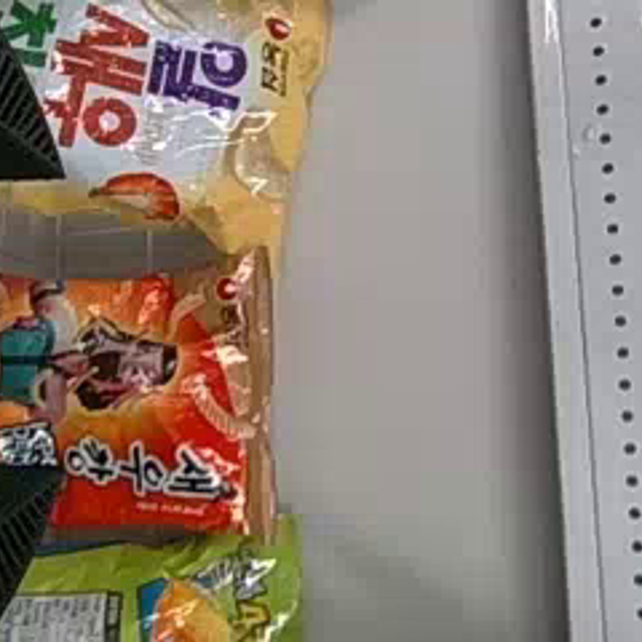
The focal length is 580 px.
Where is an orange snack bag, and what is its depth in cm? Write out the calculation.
Position in the image: (100, 378)
Edge pixels: (90, 282), (90, 528)
Size in the image = 528 - 282 = 246 px
Real size ≈ 14.2 cm
Depth = focal length · real size / size in the image = 580 · 14.2 / 246 = 33.5 cm
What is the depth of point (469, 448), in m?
0.334
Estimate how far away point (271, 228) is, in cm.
35.2
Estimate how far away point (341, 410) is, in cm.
36.0
